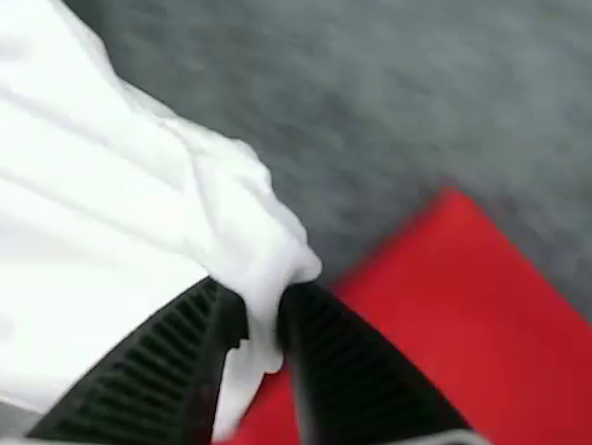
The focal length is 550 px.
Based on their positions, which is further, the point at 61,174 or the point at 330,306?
the point at 61,174

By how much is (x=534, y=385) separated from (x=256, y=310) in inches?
4.63

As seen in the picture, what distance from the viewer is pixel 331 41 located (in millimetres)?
156

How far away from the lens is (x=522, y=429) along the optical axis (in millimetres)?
200

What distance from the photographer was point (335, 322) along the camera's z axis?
0.11 metres

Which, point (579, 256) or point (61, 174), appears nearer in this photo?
point (61, 174)

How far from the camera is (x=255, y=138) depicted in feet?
0.55

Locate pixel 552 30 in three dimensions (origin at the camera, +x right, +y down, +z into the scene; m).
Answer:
(0.074, -0.055, 0.157)

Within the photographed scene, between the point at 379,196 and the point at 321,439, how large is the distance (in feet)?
0.34

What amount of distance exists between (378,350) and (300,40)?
9.4 cm

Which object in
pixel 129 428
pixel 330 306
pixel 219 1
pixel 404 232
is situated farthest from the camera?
pixel 404 232

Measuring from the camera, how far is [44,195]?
0.512ft

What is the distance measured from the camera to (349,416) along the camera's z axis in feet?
0.29

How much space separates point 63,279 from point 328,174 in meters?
0.09

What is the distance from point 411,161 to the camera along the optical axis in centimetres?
17.2

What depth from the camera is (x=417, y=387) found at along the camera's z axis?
93mm

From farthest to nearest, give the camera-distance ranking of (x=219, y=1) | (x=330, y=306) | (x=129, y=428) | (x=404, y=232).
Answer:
1. (x=404, y=232)
2. (x=219, y=1)
3. (x=330, y=306)
4. (x=129, y=428)

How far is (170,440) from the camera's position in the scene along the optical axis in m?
0.08

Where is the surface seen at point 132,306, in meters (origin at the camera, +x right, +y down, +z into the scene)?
(-0.049, 0.025, 0.164)

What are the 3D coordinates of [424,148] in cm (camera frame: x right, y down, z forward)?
(4.0, -2.3, 17.0)

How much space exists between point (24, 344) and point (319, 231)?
0.10 metres

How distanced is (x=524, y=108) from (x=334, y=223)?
0.07 m

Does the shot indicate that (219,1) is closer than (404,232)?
Yes
